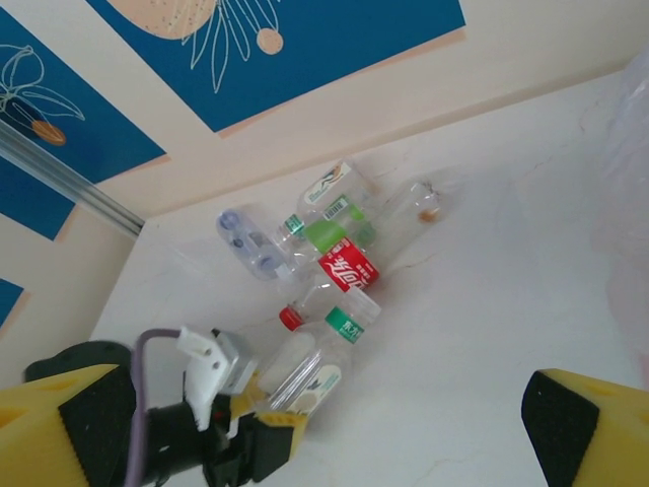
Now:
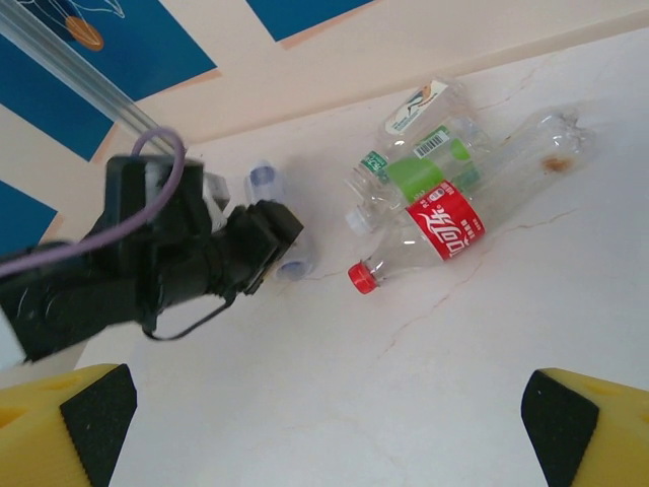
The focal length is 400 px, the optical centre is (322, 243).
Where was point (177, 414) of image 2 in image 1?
hidden
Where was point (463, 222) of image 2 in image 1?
[358, 266]
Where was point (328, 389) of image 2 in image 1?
hidden
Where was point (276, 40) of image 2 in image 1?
[214, 131]
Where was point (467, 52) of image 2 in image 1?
[364, 134]
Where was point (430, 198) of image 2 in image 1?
[334, 250]
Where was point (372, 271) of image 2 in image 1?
[298, 311]
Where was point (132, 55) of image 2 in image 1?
[91, 147]
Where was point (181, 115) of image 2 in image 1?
[137, 193]
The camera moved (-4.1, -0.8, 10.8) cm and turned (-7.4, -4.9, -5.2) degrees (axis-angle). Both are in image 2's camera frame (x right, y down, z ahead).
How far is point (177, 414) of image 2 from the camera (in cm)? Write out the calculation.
Same point in image 1: hidden, so can't triangulate
Estimated depth: about 47.5 cm
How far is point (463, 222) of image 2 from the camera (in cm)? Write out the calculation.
Same point in image 1: (358, 266)
Lens distortion: small
Corrected for the turn = (358, 266) rotated by (7.4, 4.9, 5.2) degrees = (393, 219)
Shift in x = 393 - 463 = -70 px
Pixels from centre = 393 - 322 = 71 px
Depth = (focal length * move right - pixels from centre * move ahead) / shift = (400 * (-4.1) - 71 * 10.8) / (-70) = (-1640 - 766.8) / (-70) = -2406.8 / (-70) = 34.4 cm
